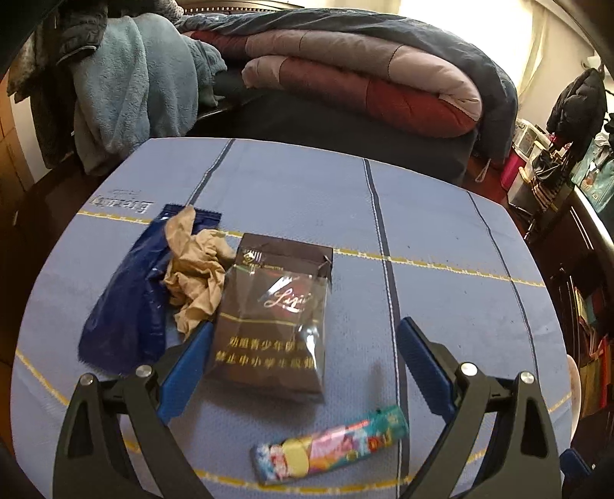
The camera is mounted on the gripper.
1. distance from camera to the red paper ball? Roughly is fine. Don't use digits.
Can't see any red paper ball.
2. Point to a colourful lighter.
(330, 449)
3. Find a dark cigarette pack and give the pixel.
(274, 315)
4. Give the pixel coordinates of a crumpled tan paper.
(196, 269)
